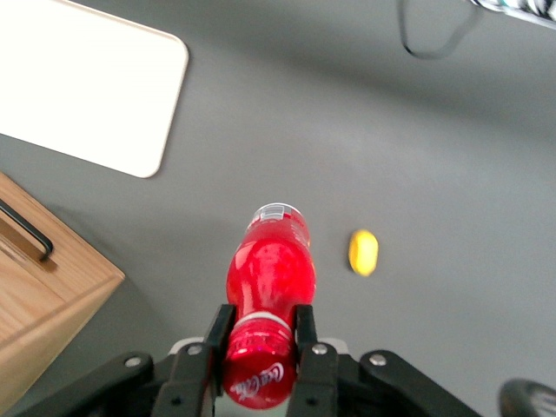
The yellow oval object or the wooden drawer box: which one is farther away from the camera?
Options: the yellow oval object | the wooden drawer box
the yellow oval object
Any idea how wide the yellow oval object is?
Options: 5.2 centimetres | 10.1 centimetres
5.2 centimetres
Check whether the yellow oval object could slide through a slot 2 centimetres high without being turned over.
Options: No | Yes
No
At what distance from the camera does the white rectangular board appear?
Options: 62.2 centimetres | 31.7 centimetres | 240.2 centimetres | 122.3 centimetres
62.2 centimetres
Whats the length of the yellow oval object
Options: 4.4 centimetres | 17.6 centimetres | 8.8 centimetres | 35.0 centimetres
8.8 centimetres
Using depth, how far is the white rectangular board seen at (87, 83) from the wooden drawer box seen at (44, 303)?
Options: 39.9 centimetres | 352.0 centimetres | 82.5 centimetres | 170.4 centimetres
39.9 centimetres
